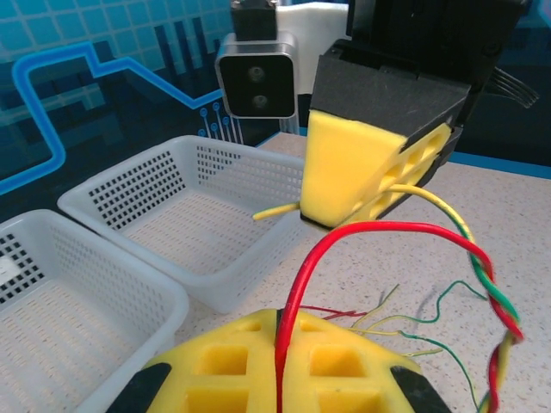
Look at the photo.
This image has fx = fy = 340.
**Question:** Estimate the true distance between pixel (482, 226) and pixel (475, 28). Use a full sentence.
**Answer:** Between pixel (482, 226) and pixel (475, 28), the distance is 45.2 cm.

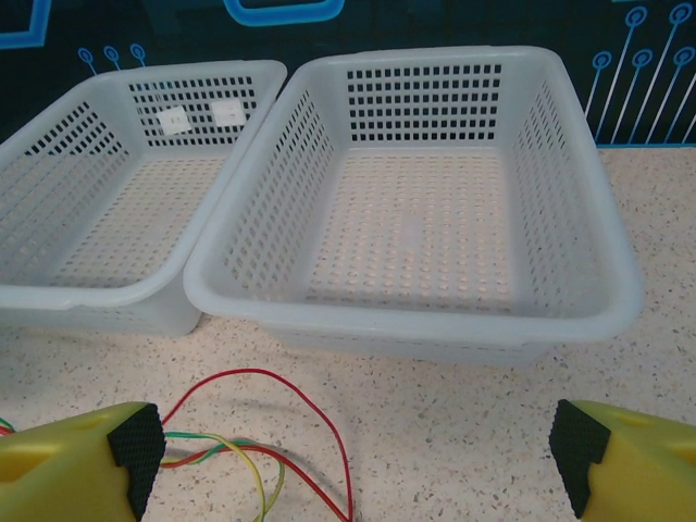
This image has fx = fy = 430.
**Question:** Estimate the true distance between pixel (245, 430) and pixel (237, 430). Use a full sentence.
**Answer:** Between pixel (245, 430) and pixel (237, 430), the distance is 0.6 cm.

